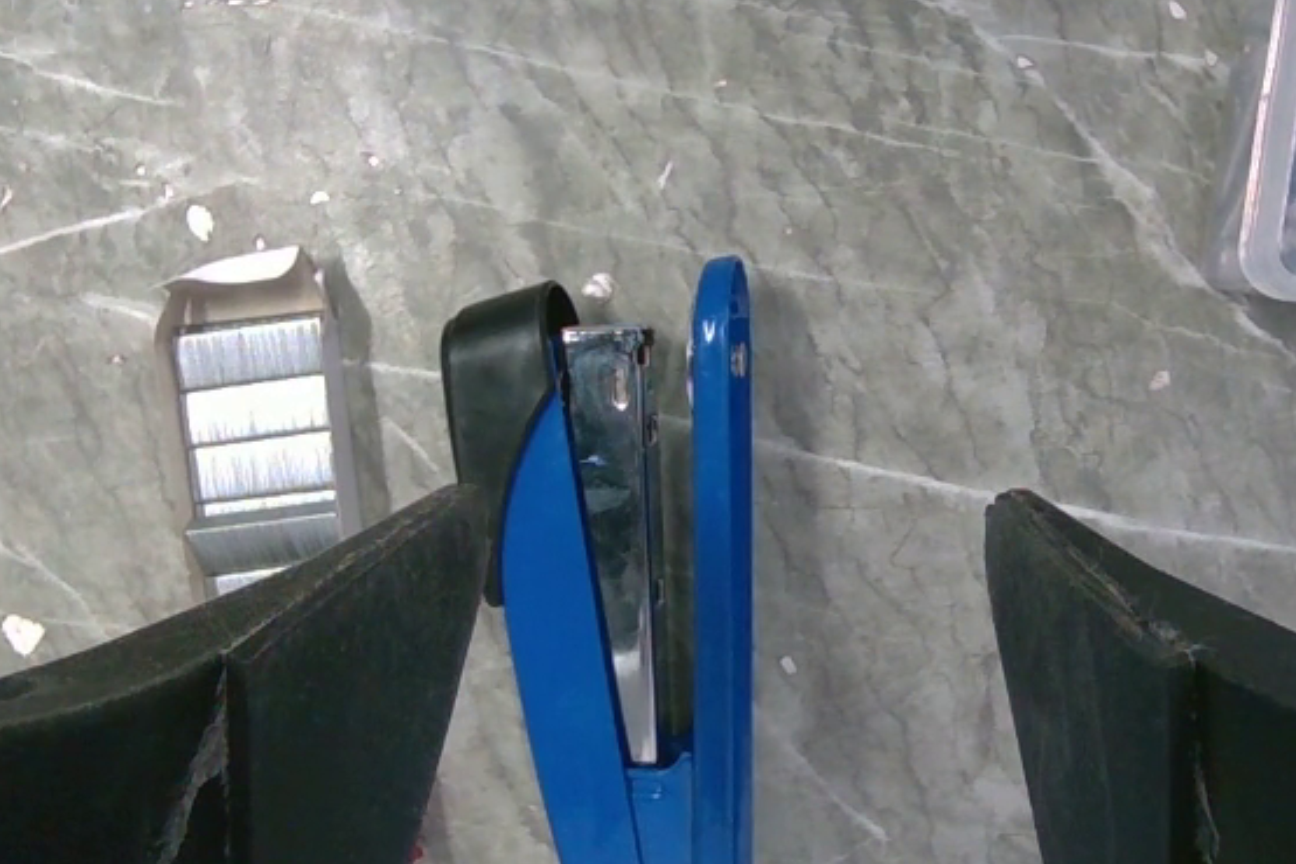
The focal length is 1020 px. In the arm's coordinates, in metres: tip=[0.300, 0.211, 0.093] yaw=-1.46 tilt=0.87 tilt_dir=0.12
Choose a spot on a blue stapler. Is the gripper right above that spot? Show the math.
Blue stapler: at (633, 638)
Spot straight below the gripper: (750, 478)
Error right in the picture ≈ -0.025 m
Error up in the picture ≈ -0.033 m
Picture right, in the arm's axes = (cos(yaw), sin(yaw)) = (cos(-1.46), sin(-1.46)) = (0.111, -0.994)
Picture up, in the arm's axes = (-sin(yaw), cos(yaw)) = (0.994, 0.111)
Move = error right × picture right + error up × picture up = -0.025 × (0.111, -0.994) + (-0.033) × (0.994, 0.111) = (-0.036, 0.021) m
Target = tip + move = (0.300, 0.211) + (-0.036, 0.021) = (0.264, 0.232) m
Distance to move = √((-0.036)² + 0.021²) = 0.042 m
Lined up (within 0.02 m)? 0.042 ≥ 0.02, so no
